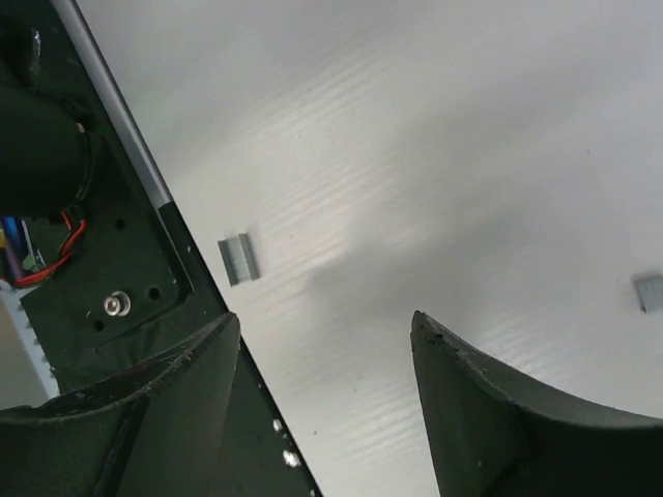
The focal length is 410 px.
(1) Range to point x=554, y=465?
A) 57 mm
B) 104 mm
C) 31 mm
D) 193 mm
Solution: A
(2) Where along the depth axis is point x=616, y=60, counting from the camera?
A) 154 mm
B) 298 mm
Solution: A
(3) Distance of point x=203, y=444 from the lens?
A) 213 mm
B) 110 mm
Solution: B
(4) Work out whether point x=522, y=380 or point x=649, y=369 is the more distant one.
A) point x=649, y=369
B) point x=522, y=380
Solution: A
(5) Tell me the distance between the camera and point x=422, y=57.
A) 171 mm
B) 315 mm
C) 582 mm
Solution: A
(6) distance point x=644, y=292 and point x=554, y=465
A) 142 mm
B) 99 mm
Solution: A
(7) From this vantage point, how far off is point x=644, y=292?
A) 233 mm
B) 161 mm
Solution: B
